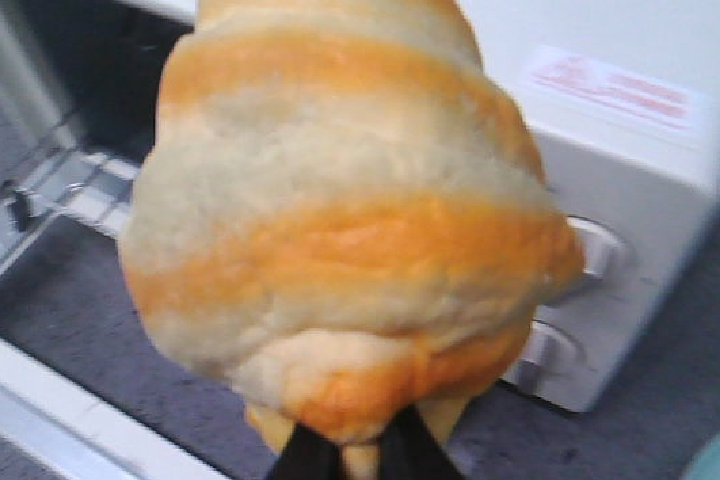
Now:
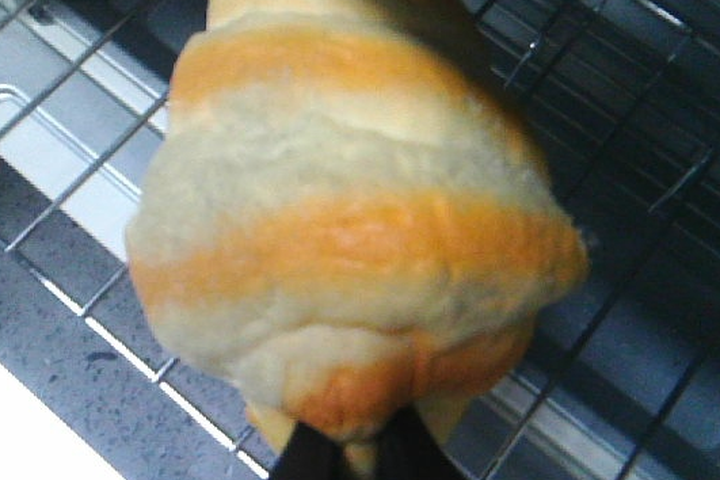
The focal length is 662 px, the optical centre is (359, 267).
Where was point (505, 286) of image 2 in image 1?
moved
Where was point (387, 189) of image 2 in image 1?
moved
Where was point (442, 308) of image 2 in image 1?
moved
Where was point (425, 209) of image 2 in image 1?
moved
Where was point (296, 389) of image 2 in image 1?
moved
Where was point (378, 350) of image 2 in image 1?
moved
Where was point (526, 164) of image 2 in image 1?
moved
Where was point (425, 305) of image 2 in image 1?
moved
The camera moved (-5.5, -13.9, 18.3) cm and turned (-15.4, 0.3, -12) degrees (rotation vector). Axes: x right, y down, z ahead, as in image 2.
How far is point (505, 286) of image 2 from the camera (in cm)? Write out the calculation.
In image 1: it moved, so can't triangulate
Estimated depth ≈ 10.8 cm
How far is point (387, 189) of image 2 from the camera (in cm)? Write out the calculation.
In image 1: it moved, so can't triangulate
Estimated depth ≈ 10.5 cm
